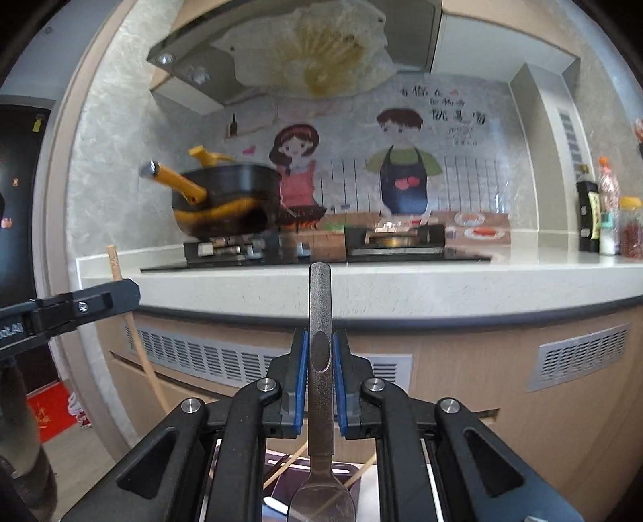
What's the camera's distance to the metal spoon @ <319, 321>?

approx. 126 millimetres

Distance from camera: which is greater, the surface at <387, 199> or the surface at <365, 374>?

the surface at <387, 199>

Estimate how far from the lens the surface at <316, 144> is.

approx. 814 millimetres

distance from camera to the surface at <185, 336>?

approx. 366 millimetres

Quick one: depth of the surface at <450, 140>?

approx. 691 millimetres

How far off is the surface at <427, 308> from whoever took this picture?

approx. 241 millimetres

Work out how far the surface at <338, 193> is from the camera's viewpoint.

approx. 826 millimetres

